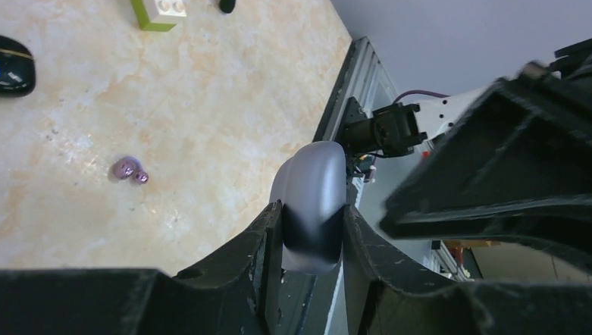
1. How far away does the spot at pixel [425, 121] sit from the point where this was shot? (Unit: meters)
The spot at pixel [425, 121] sits about 0.508 m away.
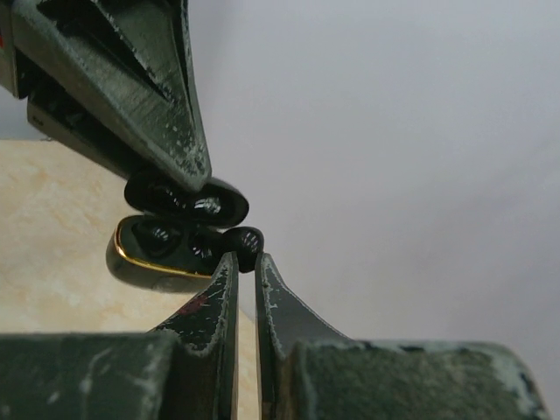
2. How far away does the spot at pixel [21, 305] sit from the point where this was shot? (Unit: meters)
The spot at pixel [21, 305] sits about 0.419 m away.
